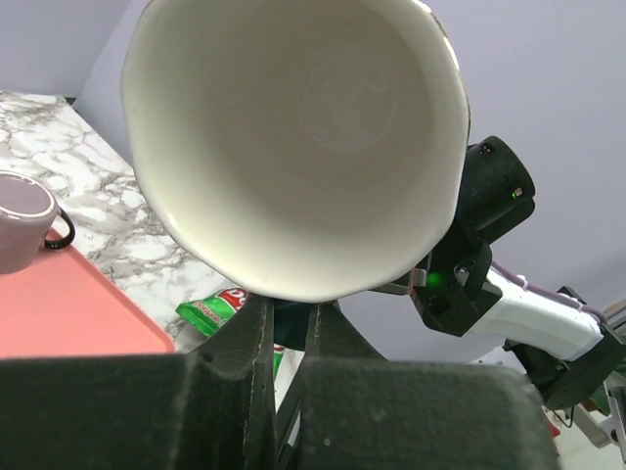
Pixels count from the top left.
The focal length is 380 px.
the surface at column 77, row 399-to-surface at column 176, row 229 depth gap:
71 millimeters
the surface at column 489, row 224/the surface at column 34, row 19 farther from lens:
the surface at column 34, row 19
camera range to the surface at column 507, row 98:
642 millimeters
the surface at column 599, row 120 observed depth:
620 millimeters
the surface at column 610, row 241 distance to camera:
666 millimeters
